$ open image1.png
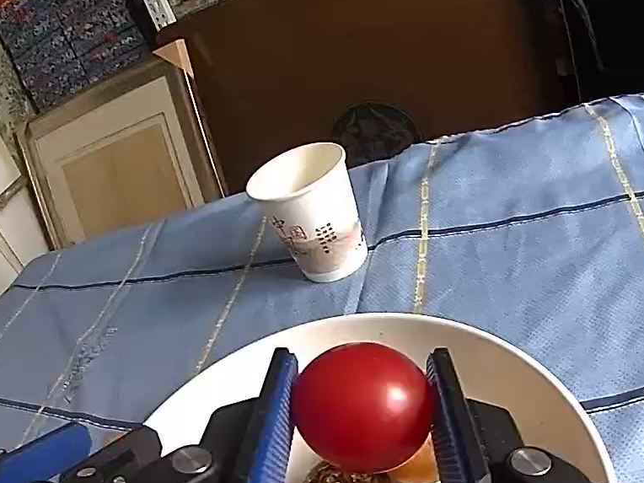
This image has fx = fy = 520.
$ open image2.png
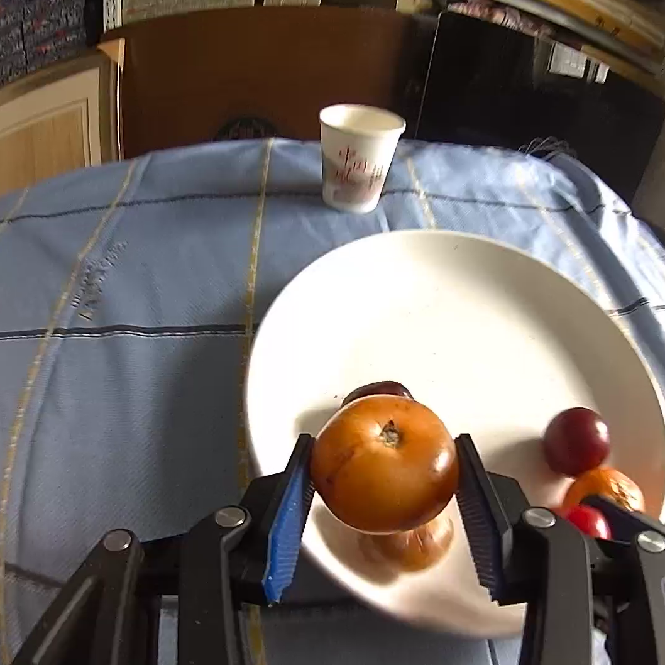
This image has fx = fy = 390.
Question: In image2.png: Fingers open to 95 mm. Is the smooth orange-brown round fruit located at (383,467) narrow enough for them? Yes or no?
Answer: Yes

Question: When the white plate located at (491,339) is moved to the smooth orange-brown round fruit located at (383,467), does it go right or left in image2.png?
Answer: Left

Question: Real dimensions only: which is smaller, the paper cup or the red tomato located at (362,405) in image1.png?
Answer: The red tomato

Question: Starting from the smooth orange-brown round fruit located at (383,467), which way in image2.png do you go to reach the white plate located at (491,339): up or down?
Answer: Up

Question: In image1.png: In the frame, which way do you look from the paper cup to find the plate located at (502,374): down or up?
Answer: Down

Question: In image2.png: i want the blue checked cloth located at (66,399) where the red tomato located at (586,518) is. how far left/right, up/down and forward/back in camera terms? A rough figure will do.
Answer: Right by 275 mm / down by 37 mm / back by 48 mm

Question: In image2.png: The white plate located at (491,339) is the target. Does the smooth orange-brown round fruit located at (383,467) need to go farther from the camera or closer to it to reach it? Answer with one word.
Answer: Farther

